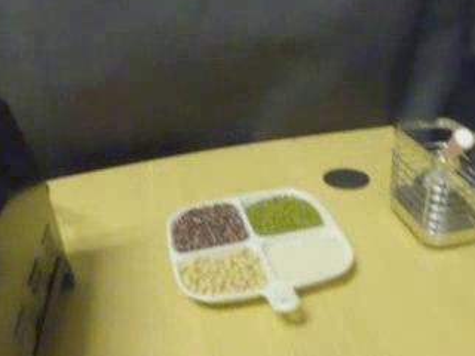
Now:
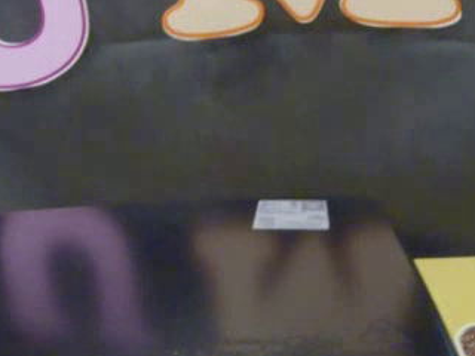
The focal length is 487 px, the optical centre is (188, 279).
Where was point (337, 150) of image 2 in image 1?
[61, 70]
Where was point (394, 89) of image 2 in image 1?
[101, 3]
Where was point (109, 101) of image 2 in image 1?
out of view
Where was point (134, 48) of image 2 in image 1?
out of view
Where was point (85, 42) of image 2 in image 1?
out of view
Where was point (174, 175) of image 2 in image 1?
out of view
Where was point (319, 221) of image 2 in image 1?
out of view
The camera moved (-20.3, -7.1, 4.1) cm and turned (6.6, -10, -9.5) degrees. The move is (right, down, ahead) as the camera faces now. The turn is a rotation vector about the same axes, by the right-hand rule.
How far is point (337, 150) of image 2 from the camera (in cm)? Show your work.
Match in image 1: (61, 70)
Lens distortion: too large to triangulate
Depth by eye ≈ 57.6 cm
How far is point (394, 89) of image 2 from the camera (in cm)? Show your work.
Match in image 1: (101, 3)
Lens distortion: too large to triangulate
Depth by eye ≈ 51.2 cm
